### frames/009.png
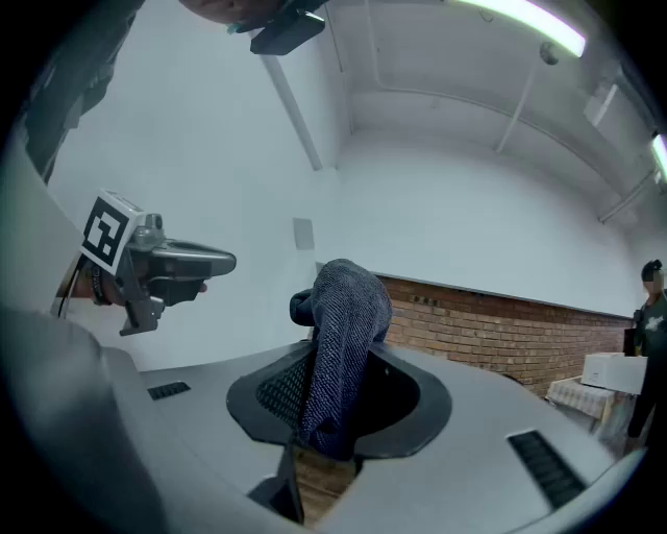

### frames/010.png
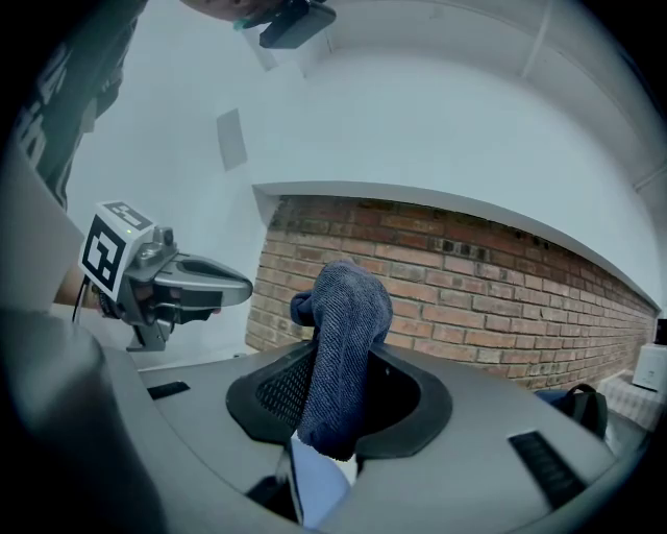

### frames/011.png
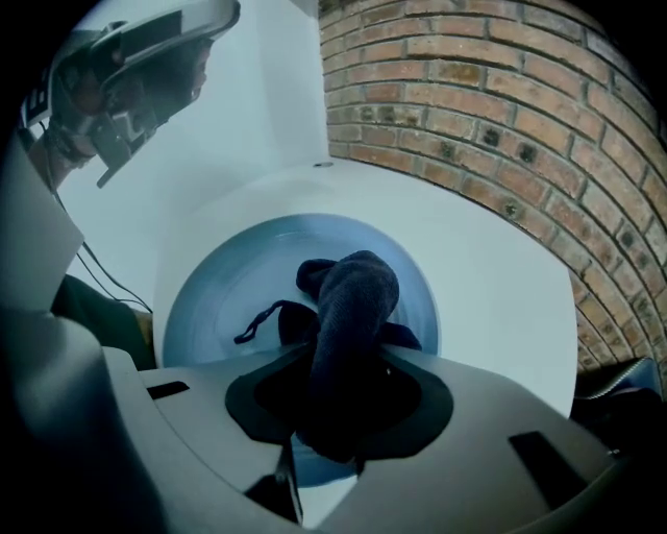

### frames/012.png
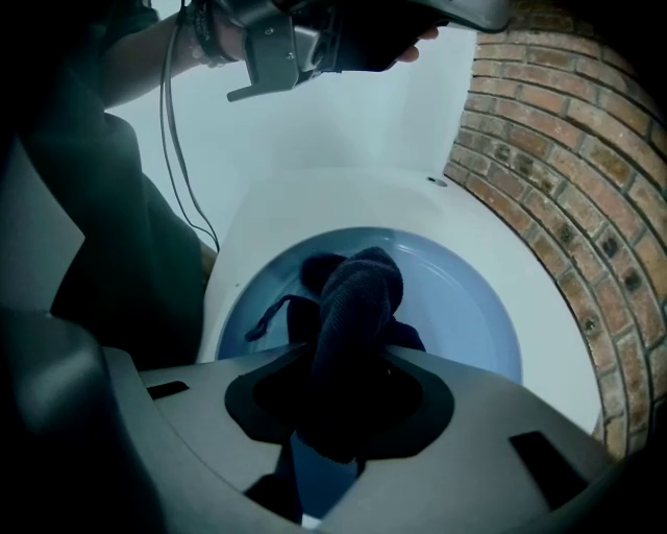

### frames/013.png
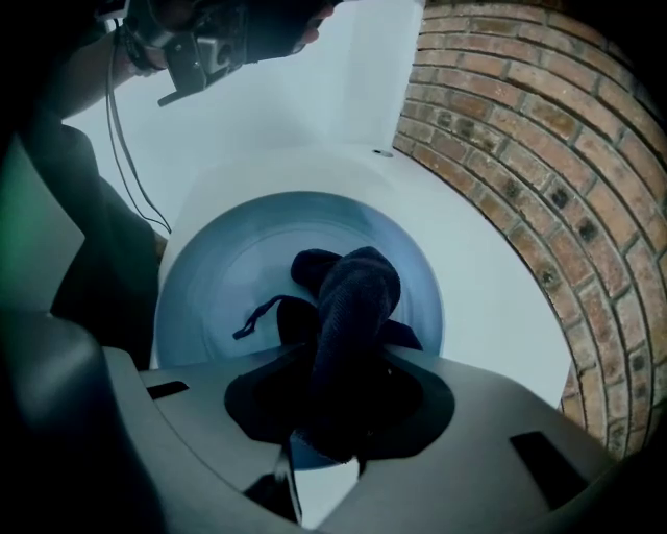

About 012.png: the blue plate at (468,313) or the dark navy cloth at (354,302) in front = The dark navy cloth.
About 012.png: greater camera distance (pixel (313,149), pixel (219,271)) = Pixel (313,149).
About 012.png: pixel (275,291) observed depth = 14.7 centimetres.
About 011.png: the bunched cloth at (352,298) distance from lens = 9.0 centimetres.
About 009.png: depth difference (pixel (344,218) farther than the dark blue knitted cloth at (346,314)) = 120.1 centimetres.
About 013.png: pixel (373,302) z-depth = 9.2 centimetres.
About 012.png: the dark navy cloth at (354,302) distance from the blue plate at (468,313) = 14.5 centimetres.
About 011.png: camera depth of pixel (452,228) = 23.5 centimetres.
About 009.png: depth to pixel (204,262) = 14.8 centimetres.
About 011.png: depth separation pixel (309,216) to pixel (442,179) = 13.1 centimetres.
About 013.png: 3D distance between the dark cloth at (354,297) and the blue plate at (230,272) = 14.1 centimetres.
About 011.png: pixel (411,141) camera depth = 33.4 centimetres.
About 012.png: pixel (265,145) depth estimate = 36.6 centimetres.
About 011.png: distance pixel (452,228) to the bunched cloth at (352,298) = 25.1 centimetres.
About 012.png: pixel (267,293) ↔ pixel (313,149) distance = 44.1 centimetres.
